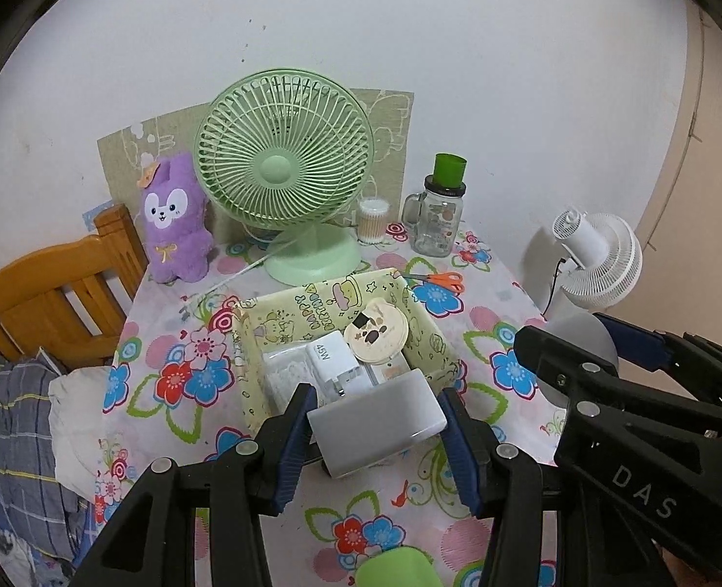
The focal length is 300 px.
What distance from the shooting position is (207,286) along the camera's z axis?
0.470 metres

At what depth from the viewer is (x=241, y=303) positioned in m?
0.304

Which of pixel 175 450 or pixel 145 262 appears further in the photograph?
pixel 145 262

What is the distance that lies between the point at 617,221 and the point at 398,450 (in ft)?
2.920

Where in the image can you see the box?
(254,363)

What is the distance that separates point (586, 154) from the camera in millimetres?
605

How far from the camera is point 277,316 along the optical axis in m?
0.331

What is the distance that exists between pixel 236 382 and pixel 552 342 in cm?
34.8

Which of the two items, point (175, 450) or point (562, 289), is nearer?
point (175, 450)

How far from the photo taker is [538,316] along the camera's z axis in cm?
44.4

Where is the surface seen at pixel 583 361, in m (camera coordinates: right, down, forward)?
(0.081, 0.024, 0.085)

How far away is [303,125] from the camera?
0.880 feet

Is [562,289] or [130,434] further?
[562,289]

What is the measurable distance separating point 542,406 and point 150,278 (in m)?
0.698

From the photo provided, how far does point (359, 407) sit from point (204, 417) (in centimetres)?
29.3

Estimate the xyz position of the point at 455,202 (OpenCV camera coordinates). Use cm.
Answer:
(15.7, -15.5, 47.1)

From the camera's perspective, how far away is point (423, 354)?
311 millimetres

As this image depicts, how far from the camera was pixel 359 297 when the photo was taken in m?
0.358
